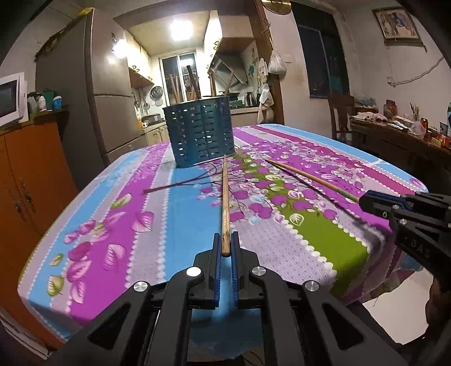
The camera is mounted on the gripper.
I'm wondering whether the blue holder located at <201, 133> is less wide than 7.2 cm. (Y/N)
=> N
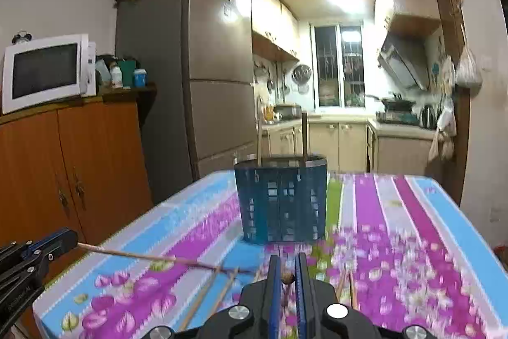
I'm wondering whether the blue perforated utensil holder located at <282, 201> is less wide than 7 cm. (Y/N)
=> N
